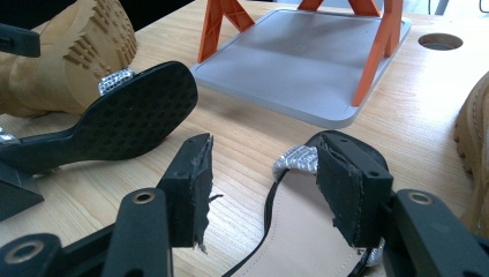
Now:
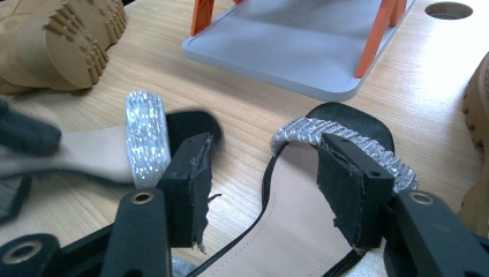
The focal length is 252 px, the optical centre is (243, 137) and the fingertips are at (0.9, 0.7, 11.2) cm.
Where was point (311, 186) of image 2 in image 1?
[311, 211]
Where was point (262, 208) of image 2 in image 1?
[264, 231]
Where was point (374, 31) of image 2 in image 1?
[370, 61]
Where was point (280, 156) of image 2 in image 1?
[282, 181]
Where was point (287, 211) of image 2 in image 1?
[288, 235]
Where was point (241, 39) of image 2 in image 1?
[245, 67]
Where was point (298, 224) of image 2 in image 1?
[298, 248]
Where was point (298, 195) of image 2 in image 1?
[298, 219]
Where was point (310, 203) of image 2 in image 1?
[310, 228]
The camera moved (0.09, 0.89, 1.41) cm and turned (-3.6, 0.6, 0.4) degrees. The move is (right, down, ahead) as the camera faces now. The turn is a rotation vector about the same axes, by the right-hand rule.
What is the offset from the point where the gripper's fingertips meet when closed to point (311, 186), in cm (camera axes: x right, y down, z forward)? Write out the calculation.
Same point in image 1: (311, 211)
Lens distortion: small
With the camera's turn undone = (311, 211) rotated by (3.6, -0.6, -0.4) degrees = (308, 193)
Parallax in y = 193 − 186 = 7 px, too small to triangulate
Estimated depth ≈ 17.7 cm
Right of the camera = (x − centre x) × depth / focal length = (311 − 243) × 17.7 / 252 = 4.8 cm
Down from the camera = (y − centre y) × depth / focal length = (186 − 137) × 17.7 / 252 = 3.4 cm
From the fingertips = (right, down, depth) − fingertips = (4.8, 3.4, 17.7) − (0.9, 0.7, 11.2) = (3.9, 2.7, 6.5) cm
Is that point where the fingertips would close? no
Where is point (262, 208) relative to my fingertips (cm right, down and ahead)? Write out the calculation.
Same point in image 1: (264, 231)
Lens distortion: small
With the camera's turn undone = (264, 231) rotated by (3.6, -0.6, -0.4) degrees = (262, 213)
Parallax in y = 213 − 208 = 5 px, too small to triangulate
Estimated depth ≈ 17.3 cm
Right of the camera = (x − centre x) × depth / focal length = (262 − 243) × 17.3 / 252 = 1.3 cm
Down from the camera = (y − centre y) × depth / focal length = (208 − 137) × 17.3 / 252 = 4.9 cm
From the fingertips = (right, down, depth) − fingertips = (1.3, 4.9, 17.3) − (0.9, 0.7, 11.2) = (0.4, 4.2, 6.1) cm
Is that point where the fingertips would close? no
